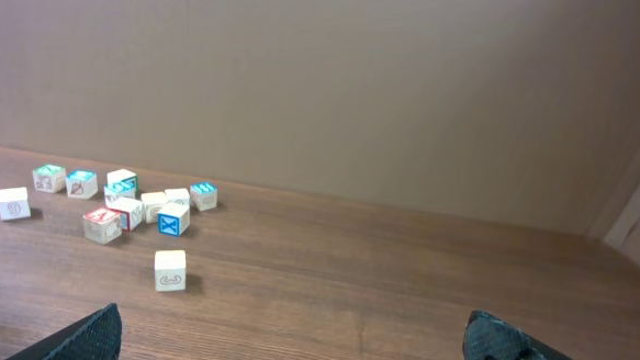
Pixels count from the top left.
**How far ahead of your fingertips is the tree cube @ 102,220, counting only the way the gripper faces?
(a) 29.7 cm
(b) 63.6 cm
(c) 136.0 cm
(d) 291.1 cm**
a

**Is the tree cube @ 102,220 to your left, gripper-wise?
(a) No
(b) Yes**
b

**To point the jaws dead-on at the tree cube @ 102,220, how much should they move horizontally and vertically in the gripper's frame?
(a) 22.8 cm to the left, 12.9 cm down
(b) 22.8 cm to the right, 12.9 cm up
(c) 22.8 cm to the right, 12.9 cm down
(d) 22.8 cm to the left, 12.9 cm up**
a

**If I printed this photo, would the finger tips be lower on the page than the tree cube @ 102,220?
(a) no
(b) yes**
b

